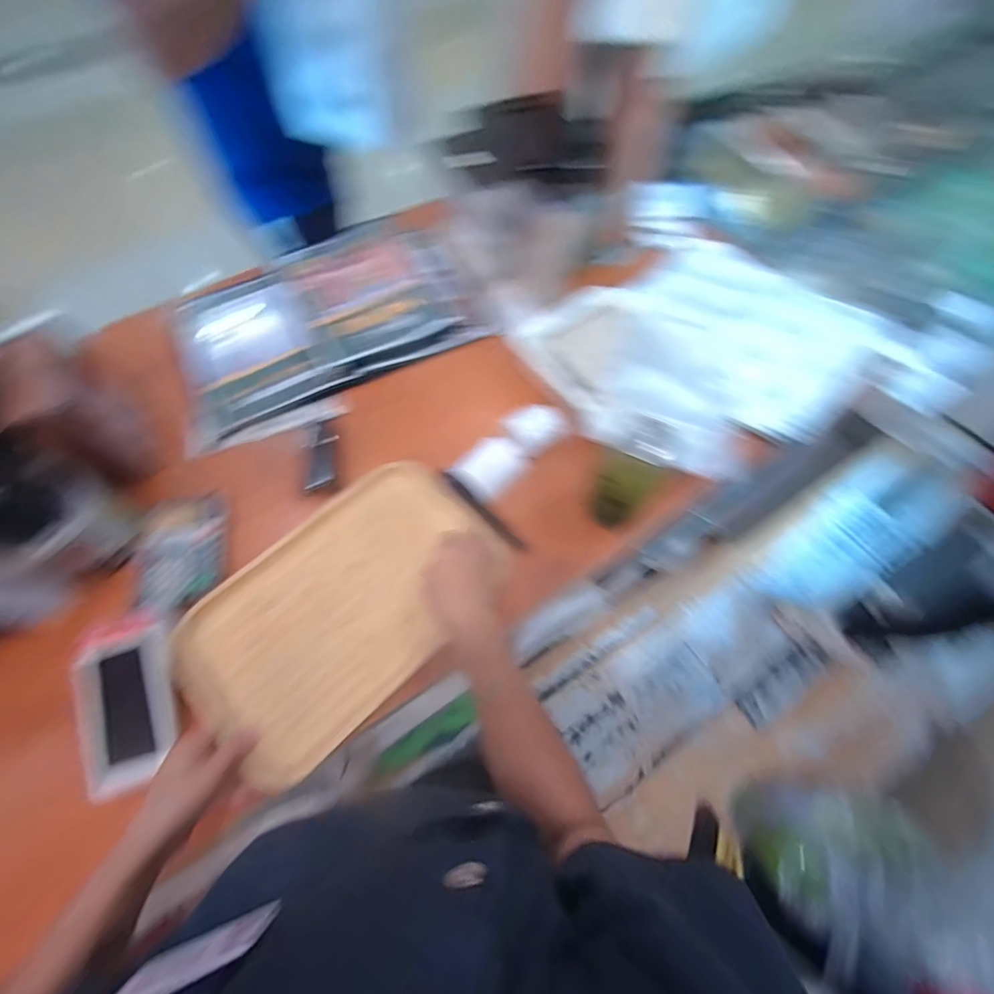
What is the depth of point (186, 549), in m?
0.53
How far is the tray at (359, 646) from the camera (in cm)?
51.4
